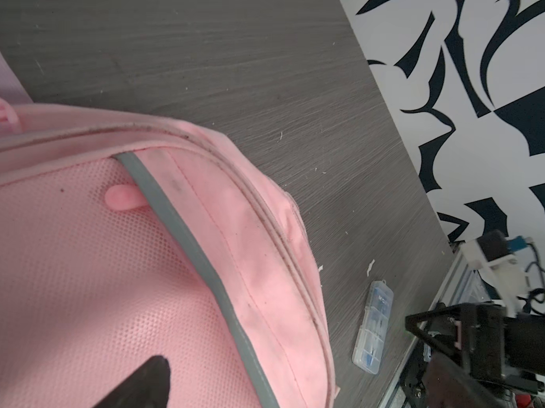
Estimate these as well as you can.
### What forward advance puts the fingertips level with the bag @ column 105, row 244?
around 2.6 inches

### So is the bag left of the fingers, or right of them?
left

### Is the arm lined up on the grey reflective strip, give or take 2 inches?
no

### Does the TCP fall short of the grey reflective strip after 4.3 inches along its heading?
no

